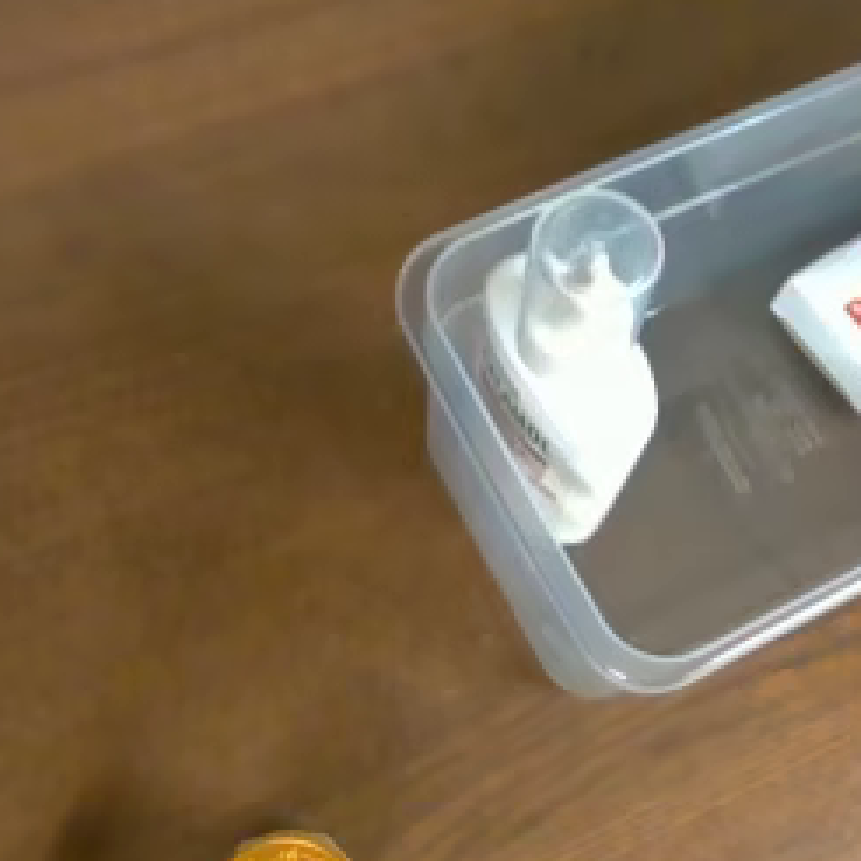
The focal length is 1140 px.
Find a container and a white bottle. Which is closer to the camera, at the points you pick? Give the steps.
Container: pixel (799, 498), depth ~ 39.5 cm
White bottle: pixel (565, 372), depth ~ 27.9 cm
Depths: 27.9 < 39.5
Closer: white bottle
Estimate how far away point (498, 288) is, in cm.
28.5
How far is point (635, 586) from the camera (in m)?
0.379
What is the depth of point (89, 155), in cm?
40.4
